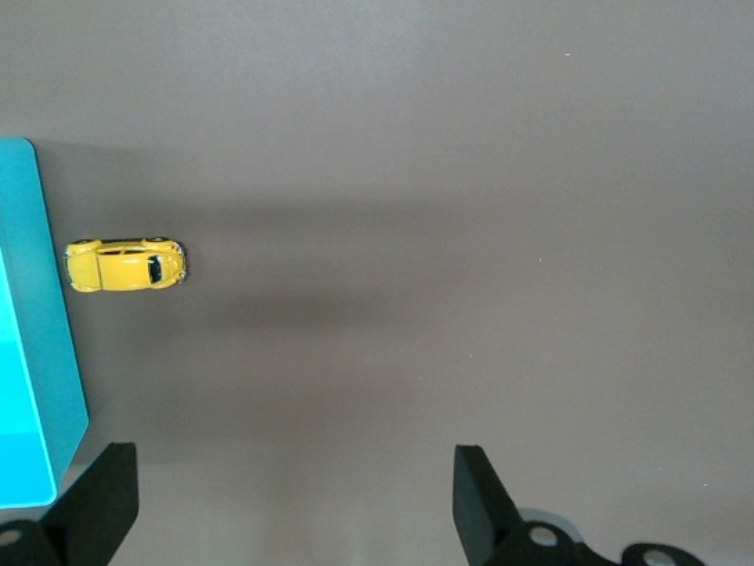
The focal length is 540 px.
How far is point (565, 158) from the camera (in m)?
0.51
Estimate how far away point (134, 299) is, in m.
0.53
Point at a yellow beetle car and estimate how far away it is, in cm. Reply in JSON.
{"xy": [125, 266], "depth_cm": 48.4}
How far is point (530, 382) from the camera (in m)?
0.57
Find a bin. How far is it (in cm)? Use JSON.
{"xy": [40, 331], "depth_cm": 46.3}
